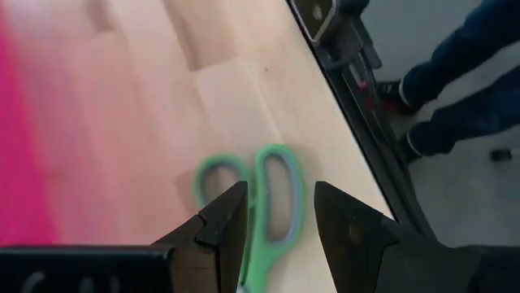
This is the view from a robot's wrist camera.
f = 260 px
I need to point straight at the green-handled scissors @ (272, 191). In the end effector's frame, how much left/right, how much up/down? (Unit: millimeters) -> 2 to the left; 39 down
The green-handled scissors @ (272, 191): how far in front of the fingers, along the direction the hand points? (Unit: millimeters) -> 73
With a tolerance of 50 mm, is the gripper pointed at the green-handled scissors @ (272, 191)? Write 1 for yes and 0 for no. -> 1
